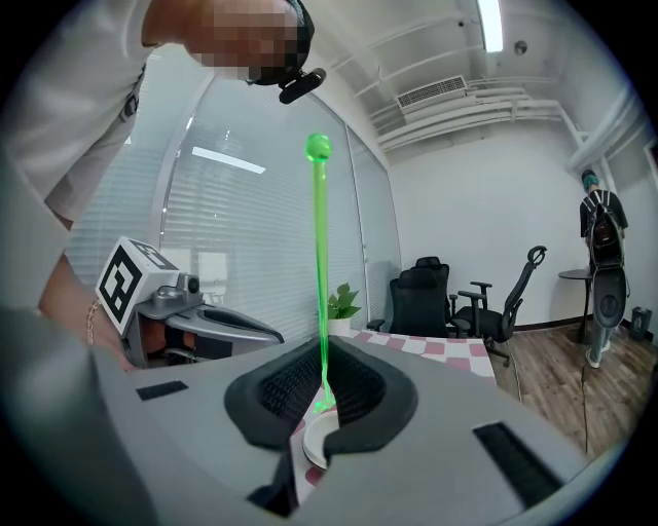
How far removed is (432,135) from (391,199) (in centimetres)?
109.2

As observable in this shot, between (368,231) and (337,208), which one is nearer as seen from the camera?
(337,208)

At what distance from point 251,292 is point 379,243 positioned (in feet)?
3.85

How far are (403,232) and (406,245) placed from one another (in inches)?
7.07

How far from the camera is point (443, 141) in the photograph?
5.242 feet

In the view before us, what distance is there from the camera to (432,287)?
1.17 meters

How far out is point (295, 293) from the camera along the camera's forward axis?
63.5 centimetres

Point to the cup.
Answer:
(313, 444)

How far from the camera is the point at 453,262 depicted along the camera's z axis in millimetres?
1645

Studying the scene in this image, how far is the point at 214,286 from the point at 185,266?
0.10 m

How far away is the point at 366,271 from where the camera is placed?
1.11 m

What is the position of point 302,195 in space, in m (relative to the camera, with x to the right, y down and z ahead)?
(-0.124, -0.314, 0.711)

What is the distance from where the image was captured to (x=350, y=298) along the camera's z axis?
0.53 metres

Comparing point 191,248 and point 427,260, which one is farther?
point 427,260

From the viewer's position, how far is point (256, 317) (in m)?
0.50

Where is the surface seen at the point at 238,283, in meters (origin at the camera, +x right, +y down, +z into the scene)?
(-0.295, 0.072, 0.462)

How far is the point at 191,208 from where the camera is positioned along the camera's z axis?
359 millimetres
